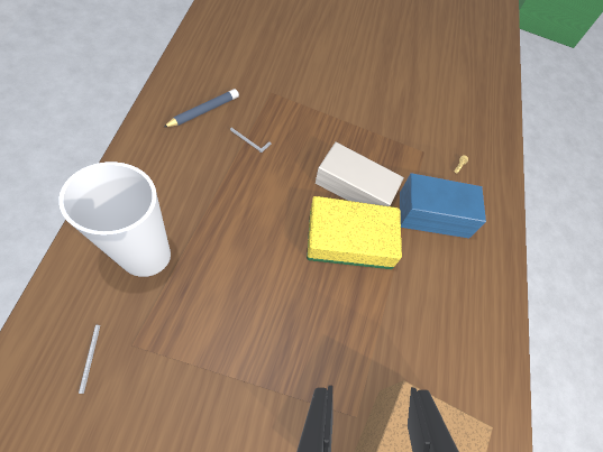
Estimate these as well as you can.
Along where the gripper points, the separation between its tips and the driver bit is 18.0 cm.
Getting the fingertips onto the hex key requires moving 12.9 cm left, 8.8 cm up and 38.1 cm forward.
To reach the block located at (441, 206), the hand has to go right.
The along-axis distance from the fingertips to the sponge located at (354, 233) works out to 29.1 cm.
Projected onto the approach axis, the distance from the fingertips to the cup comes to 23.4 cm.
